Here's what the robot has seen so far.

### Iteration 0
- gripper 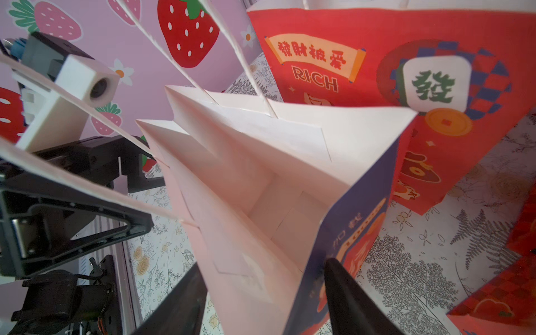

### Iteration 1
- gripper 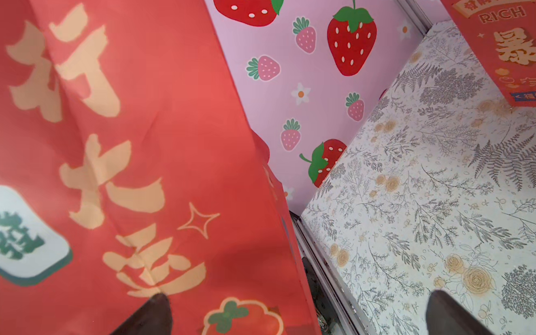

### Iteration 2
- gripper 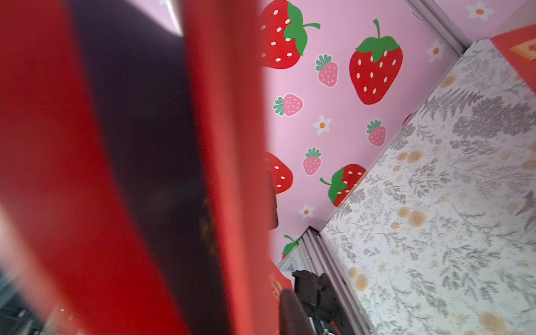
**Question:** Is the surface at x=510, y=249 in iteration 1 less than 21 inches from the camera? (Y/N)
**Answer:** Y

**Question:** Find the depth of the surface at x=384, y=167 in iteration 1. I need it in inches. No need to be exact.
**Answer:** Its depth is about 26 inches.

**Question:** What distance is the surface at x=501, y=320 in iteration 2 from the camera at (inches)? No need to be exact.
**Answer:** Approximately 15 inches.

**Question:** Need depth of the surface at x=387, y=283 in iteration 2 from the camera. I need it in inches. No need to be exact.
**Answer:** Roughly 22 inches.

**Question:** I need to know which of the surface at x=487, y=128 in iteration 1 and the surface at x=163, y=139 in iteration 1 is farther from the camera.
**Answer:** The more distant is the surface at x=487, y=128 in iteration 1.

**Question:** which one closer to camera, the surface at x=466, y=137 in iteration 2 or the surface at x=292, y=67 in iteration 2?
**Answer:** Closer: the surface at x=466, y=137 in iteration 2

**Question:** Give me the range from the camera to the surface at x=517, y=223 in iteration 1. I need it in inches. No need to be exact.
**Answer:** That's 15 inches.

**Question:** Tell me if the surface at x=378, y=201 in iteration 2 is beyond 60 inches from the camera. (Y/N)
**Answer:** N

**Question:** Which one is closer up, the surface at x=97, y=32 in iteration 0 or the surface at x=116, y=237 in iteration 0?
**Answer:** Should be the surface at x=116, y=237 in iteration 0.

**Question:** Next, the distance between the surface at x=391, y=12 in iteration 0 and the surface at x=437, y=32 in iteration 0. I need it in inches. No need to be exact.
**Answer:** ~1 inch

